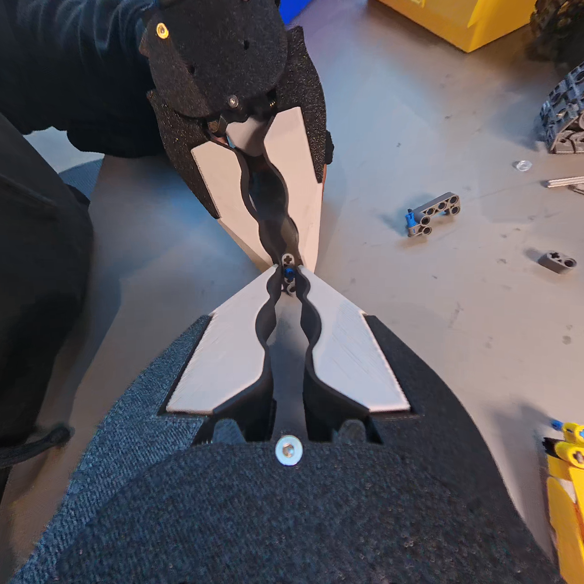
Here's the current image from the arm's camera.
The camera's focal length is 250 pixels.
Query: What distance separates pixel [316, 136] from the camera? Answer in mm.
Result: Maybe 137 mm.
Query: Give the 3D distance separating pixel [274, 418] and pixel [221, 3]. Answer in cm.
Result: That's roughly 21.9 cm.
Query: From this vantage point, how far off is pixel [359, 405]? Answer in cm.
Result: Looks like 6.4 cm.
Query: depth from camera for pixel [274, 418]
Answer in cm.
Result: Roughly 15.0 cm from the viewpoint.
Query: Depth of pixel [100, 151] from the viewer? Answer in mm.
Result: Its depth is about 294 mm.
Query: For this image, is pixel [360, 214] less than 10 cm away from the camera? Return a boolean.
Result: false
